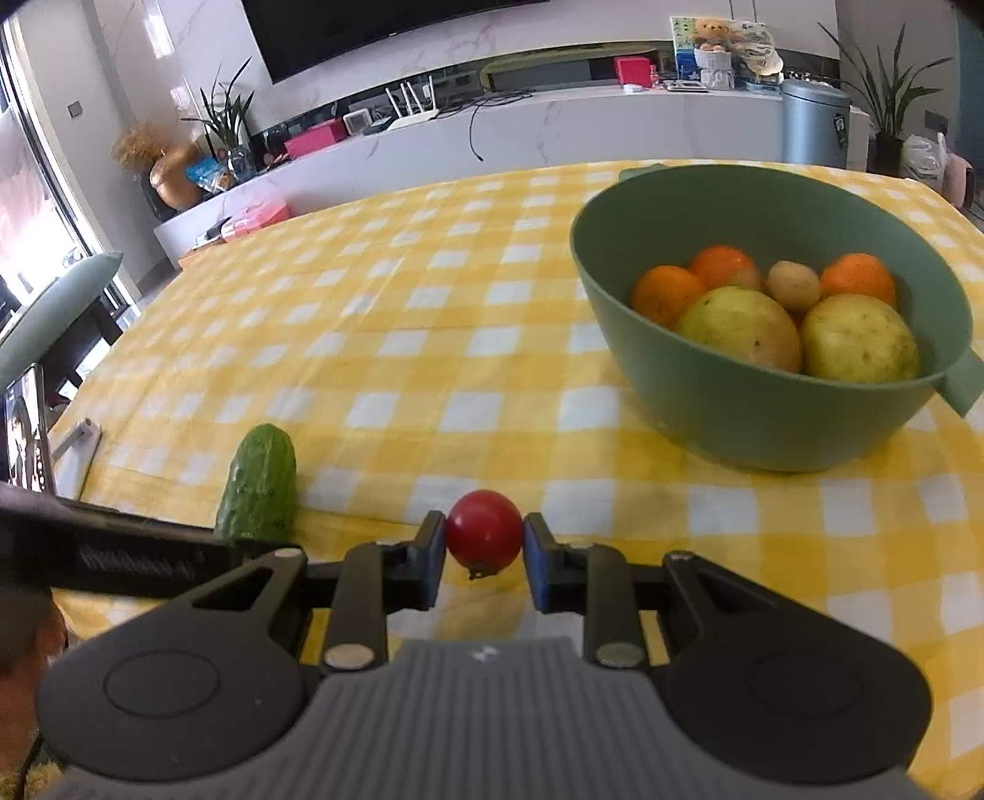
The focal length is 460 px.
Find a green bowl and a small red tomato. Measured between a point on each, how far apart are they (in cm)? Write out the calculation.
Green bowl: at (760, 418), depth ≈ 13.2 cm
Small red tomato: at (483, 528), depth ≈ 13.2 cm
Gap in the image plane ≈ 9.6 cm
Depth gap = 13.2 - 13.2 = 0.0 cm
Total distance = √(gap in the image plane² + depth gap²) = √(9.6² + 0.0²) = 9.6 cm
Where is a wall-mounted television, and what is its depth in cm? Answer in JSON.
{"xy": [312, 40], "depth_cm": 131.6}
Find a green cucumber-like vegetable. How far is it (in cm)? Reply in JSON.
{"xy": [257, 506], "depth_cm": 19.1}
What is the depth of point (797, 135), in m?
1.029
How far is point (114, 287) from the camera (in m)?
1.977
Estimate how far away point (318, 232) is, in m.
0.516
